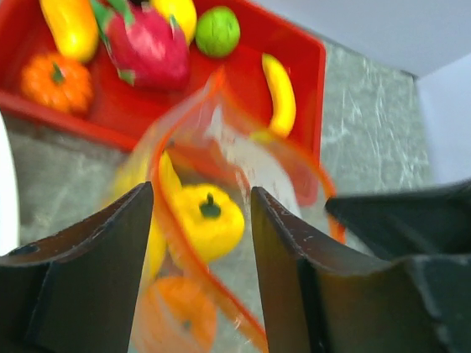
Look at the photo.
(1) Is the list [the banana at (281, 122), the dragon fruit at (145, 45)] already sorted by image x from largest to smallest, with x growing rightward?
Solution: yes
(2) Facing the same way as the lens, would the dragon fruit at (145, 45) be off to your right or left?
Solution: left
